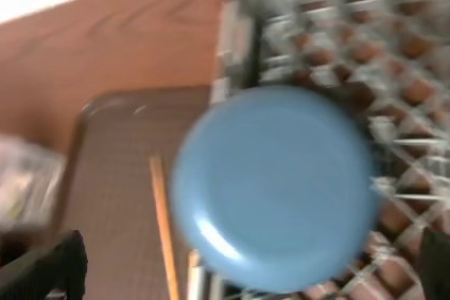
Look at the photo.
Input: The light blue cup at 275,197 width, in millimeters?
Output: about 178 millimeters
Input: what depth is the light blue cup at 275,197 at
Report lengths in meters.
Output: about 0.287 meters
